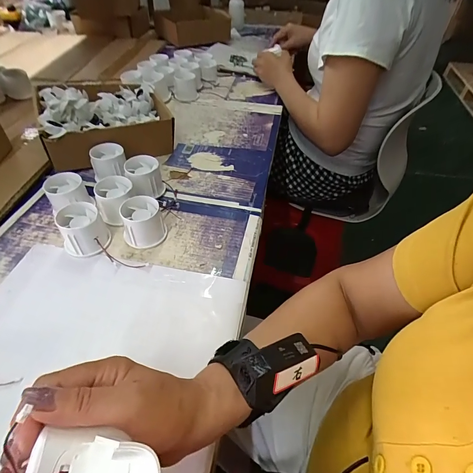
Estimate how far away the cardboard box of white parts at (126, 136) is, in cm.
55.1
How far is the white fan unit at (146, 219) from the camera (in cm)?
40.6
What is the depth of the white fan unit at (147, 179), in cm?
46.0
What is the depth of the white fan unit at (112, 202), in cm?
42.7
